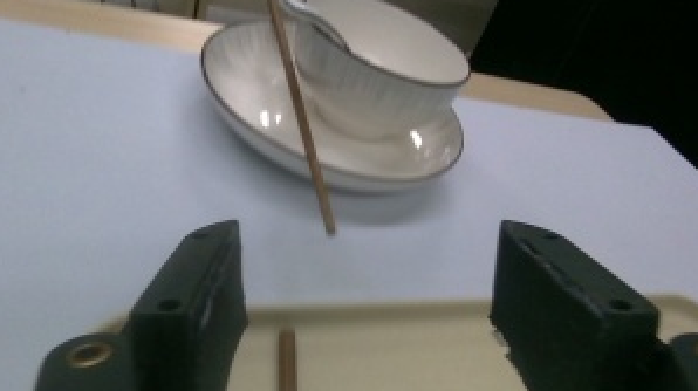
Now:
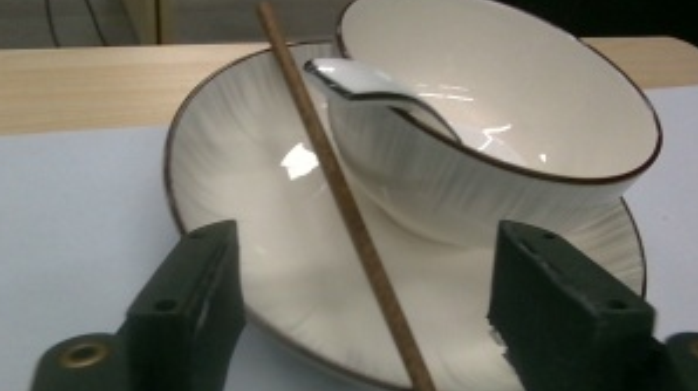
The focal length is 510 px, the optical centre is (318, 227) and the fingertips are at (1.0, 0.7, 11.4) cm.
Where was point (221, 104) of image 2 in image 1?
[236, 43]
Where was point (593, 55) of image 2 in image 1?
[457, 53]
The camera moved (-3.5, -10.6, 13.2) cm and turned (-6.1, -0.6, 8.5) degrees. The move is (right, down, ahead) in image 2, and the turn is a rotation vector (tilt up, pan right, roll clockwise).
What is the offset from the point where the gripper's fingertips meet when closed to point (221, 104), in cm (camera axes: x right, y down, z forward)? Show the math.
In image 1: (236, 43)
Lens distortion: small
With the camera's turn undone = (236, 43) rotated by (6.1, 0.6, -8.5) degrees = (206, -6)
Shift in y = -6 − 104 = -110 px
Pixels from centre = -6 − 227 = -233 px
Depth = (focal length × move down − pixels from centre × move ahead) ÷ shift = (510 × (-10.6) − (-233) × 13.2) ÷ (-110) = (-5406 − (-3075.6)) ÷ (-110) = -2330.4 ÷ (-110) = 21.2 cm
Right of the camera = (x − centre x) × depth ÷ focal length = (221 − 318) × 21.2 ÷ 510 = -4.0 cm
Down from the camera = (y − centre y) × depth ÷ focal length = (104 − 227) × 21.2 ÷ 510 = -5.1 cm
From the fingertips = (right, down, depth) − fingertips = (-4.0, -5.1, 21.2) − (1.0, 0.7, 11.4) = (-5.0, -5.8, 9.8) cm
Would the fingertips close on that exact spot? no
